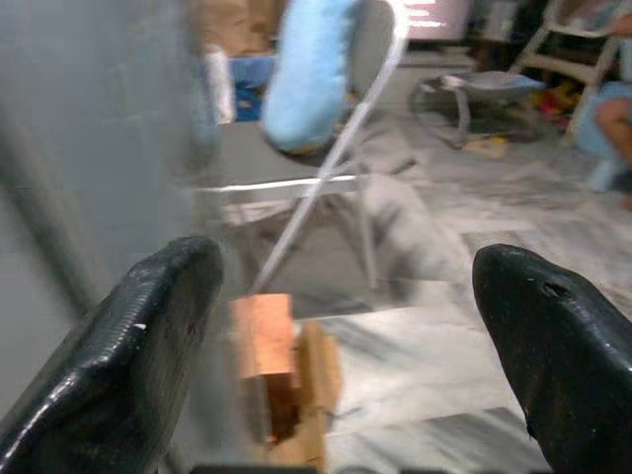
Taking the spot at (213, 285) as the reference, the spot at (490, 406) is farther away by 81.7 centimetres.
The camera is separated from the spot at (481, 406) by 91.2 centimetres.
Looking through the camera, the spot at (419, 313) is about 111.9 centimetres away.
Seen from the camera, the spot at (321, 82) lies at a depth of 87.6 centimetres.
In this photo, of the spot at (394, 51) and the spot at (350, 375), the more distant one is the spot at (350, 375).
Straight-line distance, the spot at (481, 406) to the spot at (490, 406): 2.1 centimetres.
